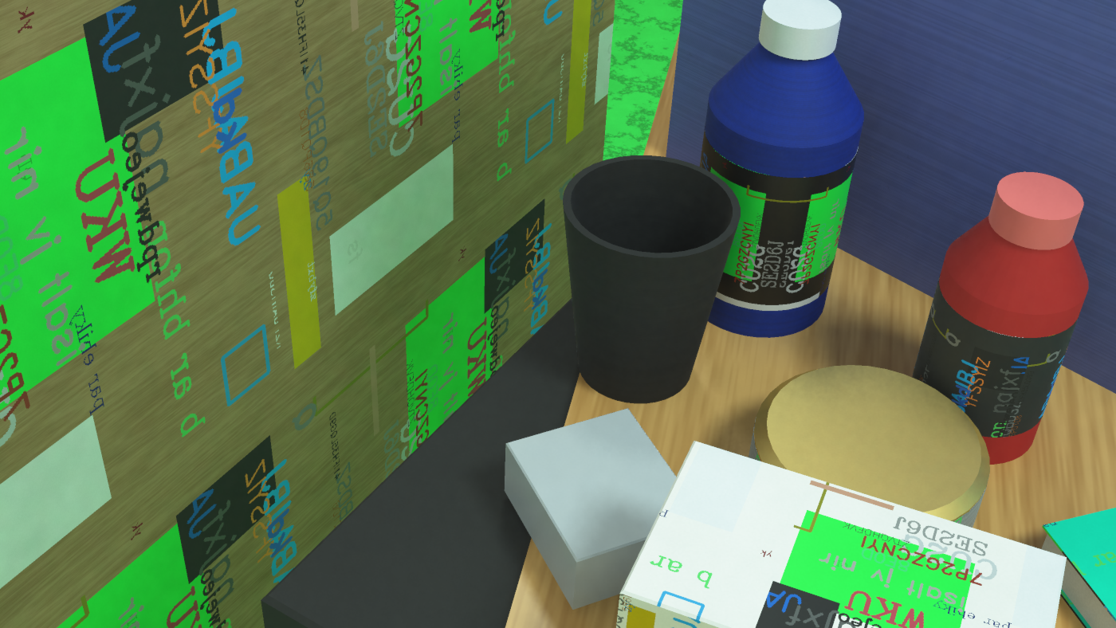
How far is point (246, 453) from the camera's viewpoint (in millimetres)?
1041

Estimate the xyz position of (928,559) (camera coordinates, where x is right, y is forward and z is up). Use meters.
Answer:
(0.108, 0.409, -0.072)

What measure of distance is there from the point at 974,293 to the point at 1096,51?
105mm

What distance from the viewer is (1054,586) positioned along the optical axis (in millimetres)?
403

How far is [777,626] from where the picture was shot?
38.8 cm

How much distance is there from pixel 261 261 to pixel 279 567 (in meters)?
0.304

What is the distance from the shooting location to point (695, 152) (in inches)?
27.25

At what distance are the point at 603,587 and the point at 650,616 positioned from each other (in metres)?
0.089

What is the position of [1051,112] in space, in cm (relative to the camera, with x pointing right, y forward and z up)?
(19.2, 54.7, 7.8)

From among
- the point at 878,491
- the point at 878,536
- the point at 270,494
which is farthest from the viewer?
the point at 270,494

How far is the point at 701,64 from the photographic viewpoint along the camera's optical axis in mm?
664

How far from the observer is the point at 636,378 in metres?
0.555

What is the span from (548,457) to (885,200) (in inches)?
8.50

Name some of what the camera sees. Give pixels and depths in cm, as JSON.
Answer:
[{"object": "bottle", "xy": [1007, 311], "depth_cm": 50.1}, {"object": "block", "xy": [588, 500], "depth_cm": 48.9}]

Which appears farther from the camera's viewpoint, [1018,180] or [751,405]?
[751,405]

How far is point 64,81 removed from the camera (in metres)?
0.752

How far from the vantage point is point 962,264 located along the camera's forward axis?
1.682 feet

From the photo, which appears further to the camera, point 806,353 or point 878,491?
point 806,353
